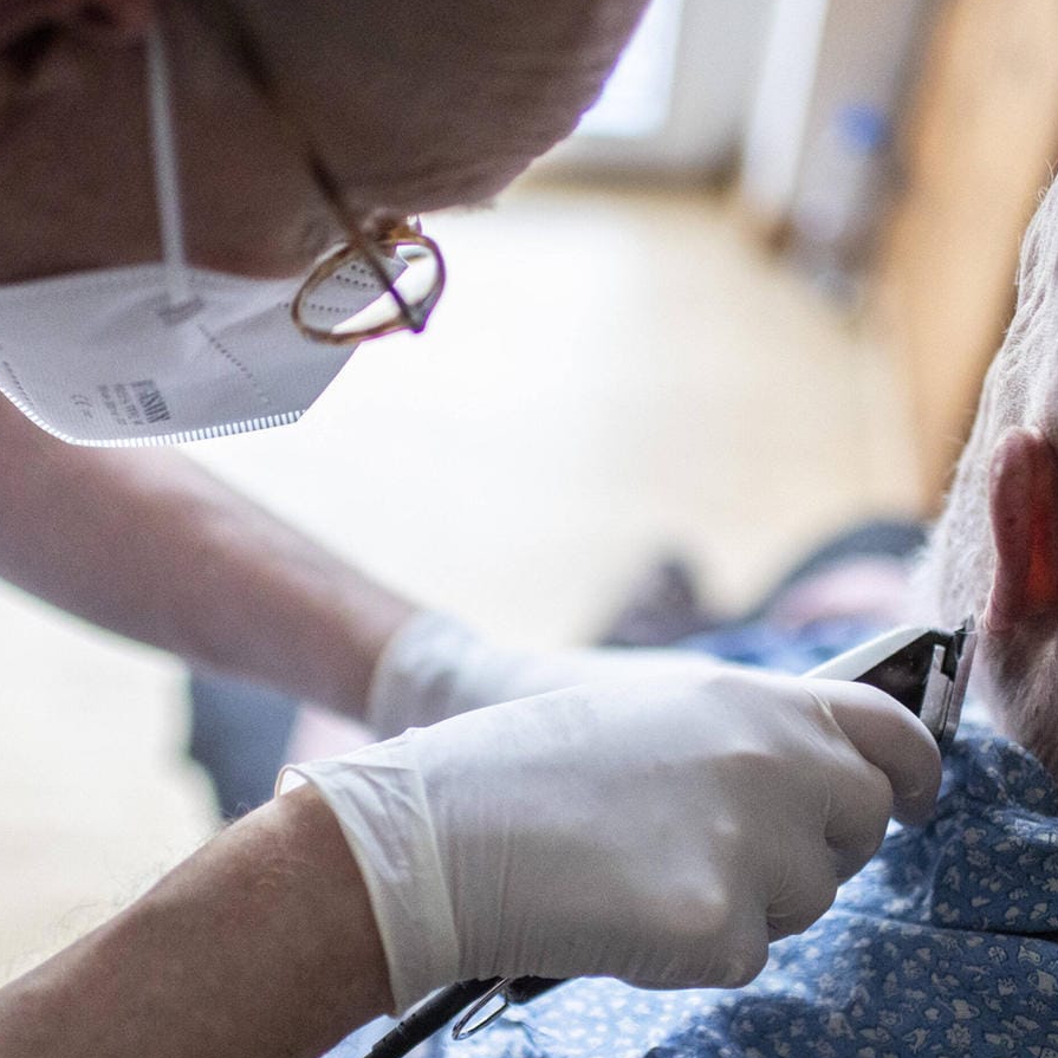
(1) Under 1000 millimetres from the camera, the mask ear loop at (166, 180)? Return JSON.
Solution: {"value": true}
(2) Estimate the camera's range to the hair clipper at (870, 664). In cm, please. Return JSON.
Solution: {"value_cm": 66.8}
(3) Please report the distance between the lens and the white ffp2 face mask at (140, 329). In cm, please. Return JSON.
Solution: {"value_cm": 63.3}
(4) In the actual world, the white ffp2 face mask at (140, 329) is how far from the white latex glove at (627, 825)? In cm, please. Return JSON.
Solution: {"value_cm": 18.0}
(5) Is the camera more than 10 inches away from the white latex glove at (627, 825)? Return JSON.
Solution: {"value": true}
